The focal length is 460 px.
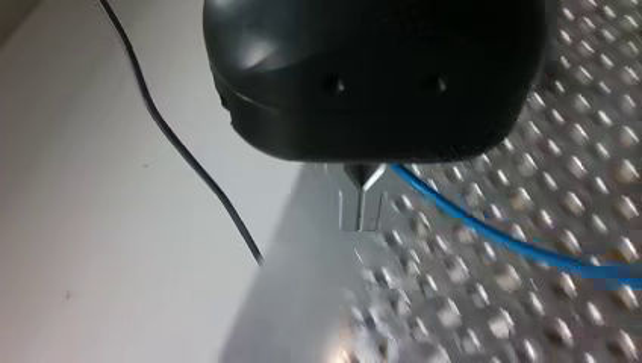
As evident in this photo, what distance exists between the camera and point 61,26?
1.71 m

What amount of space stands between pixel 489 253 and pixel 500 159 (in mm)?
50

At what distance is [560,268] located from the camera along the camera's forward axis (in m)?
0.18

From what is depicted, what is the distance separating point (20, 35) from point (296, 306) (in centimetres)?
205.7

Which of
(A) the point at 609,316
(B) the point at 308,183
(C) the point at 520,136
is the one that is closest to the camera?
(A) the point at 609,316

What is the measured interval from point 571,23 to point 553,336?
0.587ft

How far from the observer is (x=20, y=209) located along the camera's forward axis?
1150mm

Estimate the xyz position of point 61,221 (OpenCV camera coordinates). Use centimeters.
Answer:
(-60.6, 5.9, 105.7)

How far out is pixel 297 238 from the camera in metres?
0.23

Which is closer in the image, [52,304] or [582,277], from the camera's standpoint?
[582,277]

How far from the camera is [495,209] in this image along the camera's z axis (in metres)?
0.21

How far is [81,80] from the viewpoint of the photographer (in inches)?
56.68

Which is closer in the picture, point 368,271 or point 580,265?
point 580,265

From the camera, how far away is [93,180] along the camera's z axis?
112.6 centimetres

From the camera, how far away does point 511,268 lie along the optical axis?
19.0 cm

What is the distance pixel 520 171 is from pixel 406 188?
0.05 meters

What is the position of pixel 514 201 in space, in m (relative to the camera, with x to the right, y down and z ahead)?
(0.084, 0.003, 0.206)

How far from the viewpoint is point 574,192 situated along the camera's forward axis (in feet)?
0.66

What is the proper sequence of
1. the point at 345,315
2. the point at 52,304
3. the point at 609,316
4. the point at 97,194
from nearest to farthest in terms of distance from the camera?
the point at 609,316, the point at 345,315, the point at 52,304, the point at 97,194

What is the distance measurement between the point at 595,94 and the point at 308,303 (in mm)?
172

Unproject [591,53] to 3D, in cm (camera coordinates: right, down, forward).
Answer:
(13.8, -7.4, 24.1)

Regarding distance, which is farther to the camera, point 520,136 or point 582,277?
point 520,136

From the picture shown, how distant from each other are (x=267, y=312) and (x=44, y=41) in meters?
1.88
